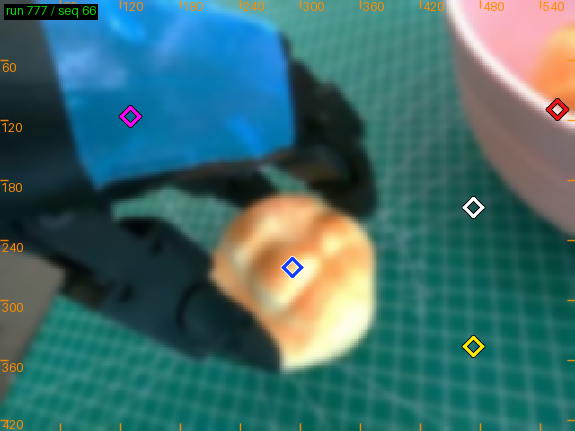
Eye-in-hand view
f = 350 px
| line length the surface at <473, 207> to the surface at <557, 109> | 3.9 inches. |
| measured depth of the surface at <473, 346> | 5.6 inches. |
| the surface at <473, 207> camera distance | 6.8 inches. |
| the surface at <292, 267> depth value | 5.0 inches. |
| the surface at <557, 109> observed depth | 3.1 inches. |
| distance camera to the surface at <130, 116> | 2.3 inches. |
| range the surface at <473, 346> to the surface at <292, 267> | 3.3 inches. |
